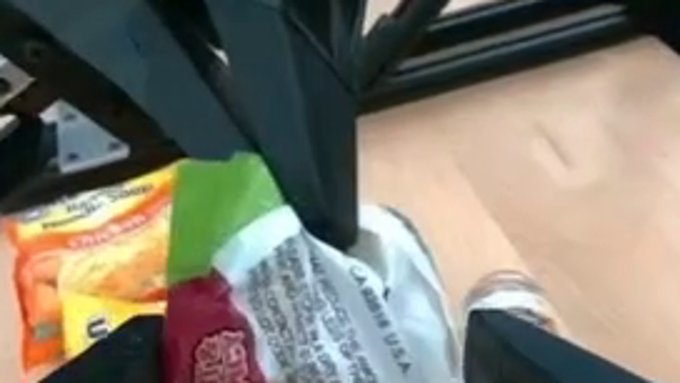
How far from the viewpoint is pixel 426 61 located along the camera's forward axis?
1.971ft

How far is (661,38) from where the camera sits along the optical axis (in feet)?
2.021

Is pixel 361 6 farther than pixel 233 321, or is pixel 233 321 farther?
pixel 361 6

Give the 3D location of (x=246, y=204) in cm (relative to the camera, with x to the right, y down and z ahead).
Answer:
(-1.3, 0.2, 10.8)

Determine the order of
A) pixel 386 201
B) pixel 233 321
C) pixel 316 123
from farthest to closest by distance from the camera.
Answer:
1. pixel 386 201
2. pixel 316 123
3. pixel 233 321

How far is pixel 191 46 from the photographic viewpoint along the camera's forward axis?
139mm

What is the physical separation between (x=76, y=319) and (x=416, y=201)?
222 millimetres

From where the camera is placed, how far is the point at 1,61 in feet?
0.542

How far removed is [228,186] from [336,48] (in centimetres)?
4.4

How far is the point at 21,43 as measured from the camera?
0.487ft

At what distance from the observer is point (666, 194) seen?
49.6 centimetres

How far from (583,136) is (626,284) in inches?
5.04

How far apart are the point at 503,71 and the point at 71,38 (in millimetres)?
496

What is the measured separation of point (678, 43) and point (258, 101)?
0.551 m

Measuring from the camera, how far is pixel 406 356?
10.9cm

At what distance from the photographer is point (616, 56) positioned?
0.609 m

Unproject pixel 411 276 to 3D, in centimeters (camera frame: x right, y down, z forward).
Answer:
(1.0, 1.2, 12.0)

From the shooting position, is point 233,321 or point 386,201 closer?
point 233,321

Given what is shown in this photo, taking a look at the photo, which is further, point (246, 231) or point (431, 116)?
point (431, 116)

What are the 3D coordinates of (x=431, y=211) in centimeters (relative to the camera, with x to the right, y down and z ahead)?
(5.3, 1.2, 50.6)

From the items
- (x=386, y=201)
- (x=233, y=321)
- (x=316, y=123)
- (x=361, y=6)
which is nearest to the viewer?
(x=233, y=321)

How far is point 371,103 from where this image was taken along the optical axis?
1.915 feet
